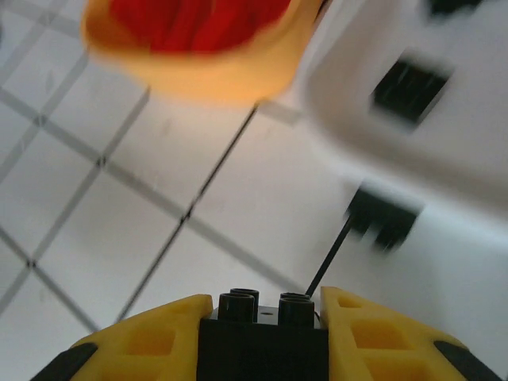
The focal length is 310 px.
Input: If someone blew on the white plastic tray at (x=444, y=151) from the side facing away from the middle of the photo, which way would it drift in the image, right or left?
Output: left
Input: Which direction, right or left, would you tug the white plastic tray at (x=444, y=151) to get it nearer the middle of the image?
Output: left
